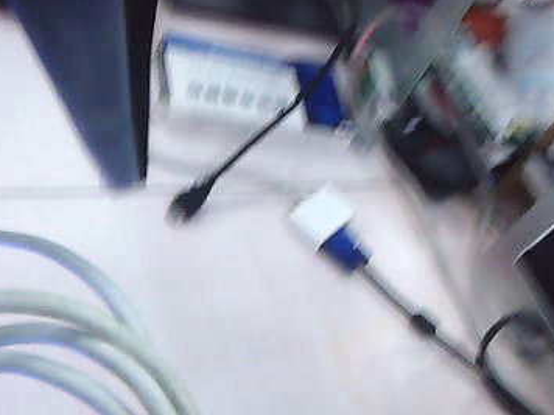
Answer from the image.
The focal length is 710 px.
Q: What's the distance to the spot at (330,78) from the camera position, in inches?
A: Around 29.6 inches.
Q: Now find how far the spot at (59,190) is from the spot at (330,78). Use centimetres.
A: Around 32.2 centimetres.
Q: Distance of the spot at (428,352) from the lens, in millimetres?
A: Around 600 millimetres.
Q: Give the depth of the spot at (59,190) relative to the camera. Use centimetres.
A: Around 55.6 centimetres.
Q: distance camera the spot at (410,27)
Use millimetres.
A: Around 763 millimetres.
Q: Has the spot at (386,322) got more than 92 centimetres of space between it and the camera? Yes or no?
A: No.
